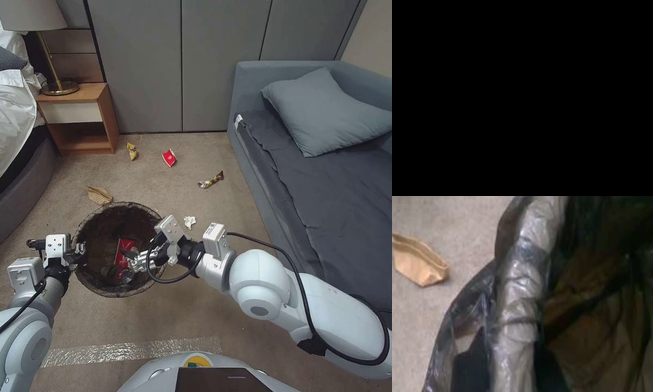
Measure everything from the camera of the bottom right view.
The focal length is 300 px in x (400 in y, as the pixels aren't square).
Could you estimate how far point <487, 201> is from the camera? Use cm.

101.7cm

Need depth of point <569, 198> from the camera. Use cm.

16.0cm

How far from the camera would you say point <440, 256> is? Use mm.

839mm

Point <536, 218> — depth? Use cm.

14.1cm

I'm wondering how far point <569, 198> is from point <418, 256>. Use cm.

70.8cm

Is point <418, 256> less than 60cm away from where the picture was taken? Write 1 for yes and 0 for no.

0

